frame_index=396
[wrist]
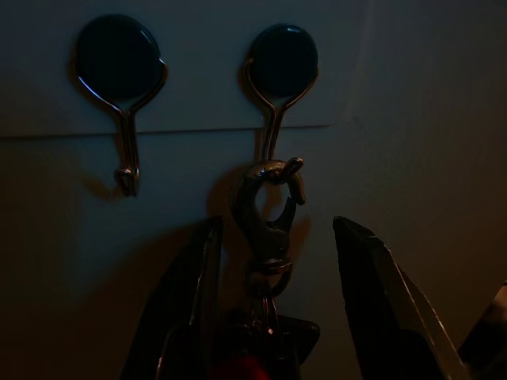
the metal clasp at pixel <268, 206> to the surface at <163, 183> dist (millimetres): 37
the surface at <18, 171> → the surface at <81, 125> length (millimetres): 22
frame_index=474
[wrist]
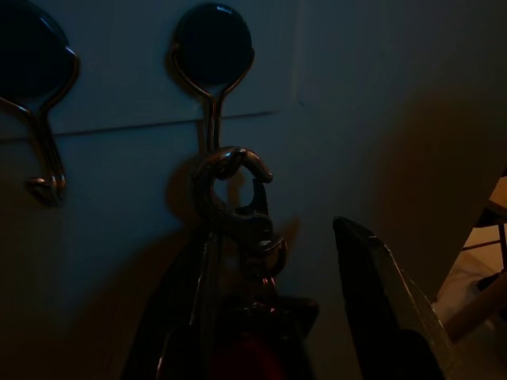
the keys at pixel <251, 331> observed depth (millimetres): 109
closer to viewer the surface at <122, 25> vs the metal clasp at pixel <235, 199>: surface at <122, 25>
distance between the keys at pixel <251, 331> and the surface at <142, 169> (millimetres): 65
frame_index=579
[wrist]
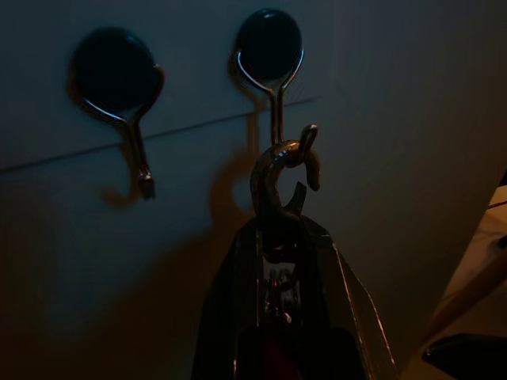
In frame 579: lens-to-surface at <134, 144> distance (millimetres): 101
